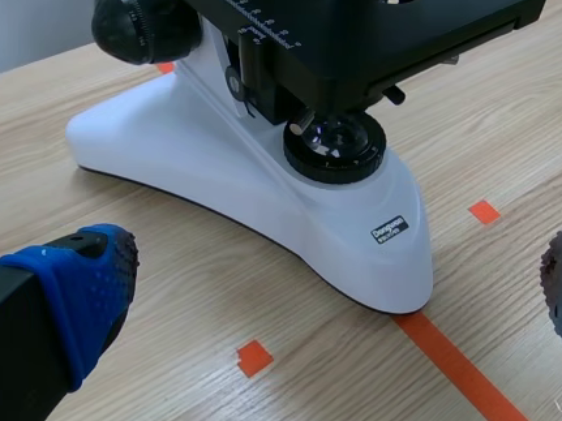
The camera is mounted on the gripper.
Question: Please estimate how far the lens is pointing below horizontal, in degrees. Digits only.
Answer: 48

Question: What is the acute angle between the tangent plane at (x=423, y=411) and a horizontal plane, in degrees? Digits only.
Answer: 0

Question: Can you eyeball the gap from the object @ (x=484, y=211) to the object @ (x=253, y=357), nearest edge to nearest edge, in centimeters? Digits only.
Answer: 19.7

